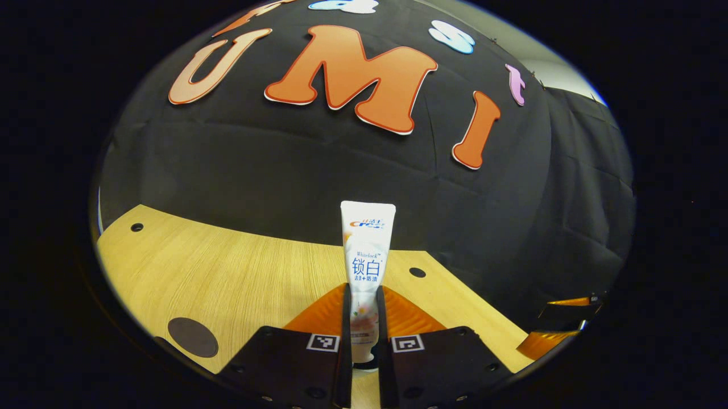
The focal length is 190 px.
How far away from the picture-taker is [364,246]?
147 mm

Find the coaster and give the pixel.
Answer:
(192, 337)

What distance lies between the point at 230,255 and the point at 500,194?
108.0cm

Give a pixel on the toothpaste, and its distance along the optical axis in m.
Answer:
[366,256], 0.145 m

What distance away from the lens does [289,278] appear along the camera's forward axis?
0.368m

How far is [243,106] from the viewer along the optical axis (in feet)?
1.006

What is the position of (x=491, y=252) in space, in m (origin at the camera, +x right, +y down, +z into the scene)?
(0.733, 0.291, 0.826)

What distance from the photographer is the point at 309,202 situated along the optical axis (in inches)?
19.66

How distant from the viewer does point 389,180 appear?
1.759 feet

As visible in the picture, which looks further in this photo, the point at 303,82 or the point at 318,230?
the point at 318,230

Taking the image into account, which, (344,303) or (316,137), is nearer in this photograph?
(344,303)

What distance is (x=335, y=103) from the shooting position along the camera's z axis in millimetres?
378

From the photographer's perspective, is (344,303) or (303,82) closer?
(344,303)

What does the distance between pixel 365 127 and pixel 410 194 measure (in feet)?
0.922

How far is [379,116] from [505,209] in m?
0.835

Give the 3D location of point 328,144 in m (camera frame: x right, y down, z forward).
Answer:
(-0.090, -0.184, 0.435)

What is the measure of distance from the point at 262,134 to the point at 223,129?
115 mm

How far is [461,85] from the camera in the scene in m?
0.409

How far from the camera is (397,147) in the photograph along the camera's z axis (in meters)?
0.488
